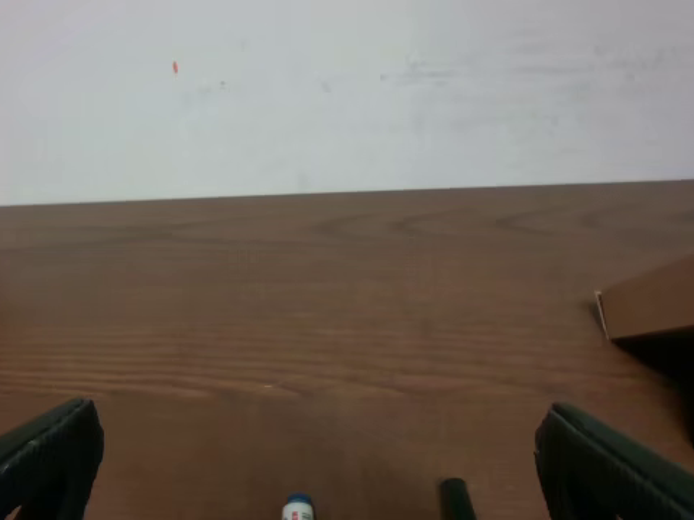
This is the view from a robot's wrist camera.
**whats the distance to the box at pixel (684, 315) from the gripper fingers
Measure in centimeters. Round it. Don't use digits.**
Twenty-seven centimetres

